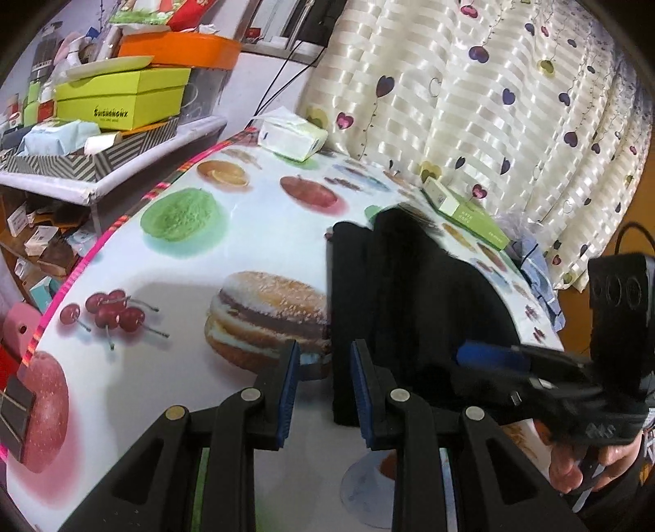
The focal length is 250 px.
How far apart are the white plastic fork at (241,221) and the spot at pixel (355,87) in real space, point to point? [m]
I don't see a white plastic fork.

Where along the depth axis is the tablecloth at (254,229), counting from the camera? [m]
Looks like 0.223 m.

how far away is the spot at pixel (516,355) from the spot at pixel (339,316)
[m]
My estimate is 0.135 m.

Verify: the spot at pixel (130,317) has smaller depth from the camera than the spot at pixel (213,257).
Yes.

